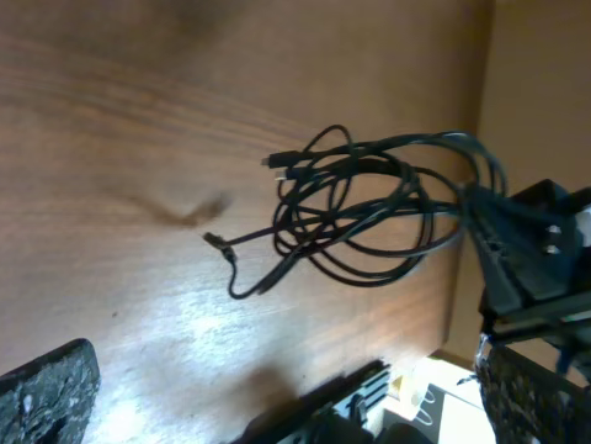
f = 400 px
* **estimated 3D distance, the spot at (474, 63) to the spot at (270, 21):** 614 millimeters.
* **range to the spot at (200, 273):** 362 millimeters.
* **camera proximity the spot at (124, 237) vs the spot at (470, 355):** The spot at (124, 237).
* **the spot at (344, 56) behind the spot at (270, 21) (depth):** 97 millimeters.
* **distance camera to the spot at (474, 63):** 828 millimeters.
